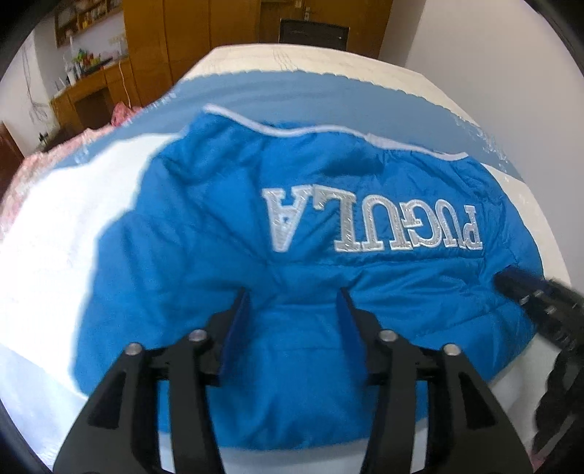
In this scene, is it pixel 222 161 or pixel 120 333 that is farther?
pixel 222 161

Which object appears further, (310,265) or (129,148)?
(129,148)

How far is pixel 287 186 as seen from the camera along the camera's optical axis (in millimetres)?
164

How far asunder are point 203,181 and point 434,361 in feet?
0.621

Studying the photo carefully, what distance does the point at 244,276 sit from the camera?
0.434ft

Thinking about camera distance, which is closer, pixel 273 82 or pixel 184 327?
pixel 184 327

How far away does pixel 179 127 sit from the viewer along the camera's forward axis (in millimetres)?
263

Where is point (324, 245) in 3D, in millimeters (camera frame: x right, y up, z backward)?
(22, -4, -146)

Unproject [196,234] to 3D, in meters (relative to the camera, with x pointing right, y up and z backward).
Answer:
(-0.060, 0.003, -0.134)

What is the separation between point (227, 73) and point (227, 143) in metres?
0.386

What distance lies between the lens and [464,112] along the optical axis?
0.527 meters

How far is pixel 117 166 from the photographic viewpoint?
22.0 centimetres

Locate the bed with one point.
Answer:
(55, 219)

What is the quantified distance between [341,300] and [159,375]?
0.094 meters

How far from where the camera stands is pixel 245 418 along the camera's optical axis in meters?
0.091

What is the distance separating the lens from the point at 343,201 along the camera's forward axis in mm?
161

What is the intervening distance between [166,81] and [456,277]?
217.4 centimetres

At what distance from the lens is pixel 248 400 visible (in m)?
0.097
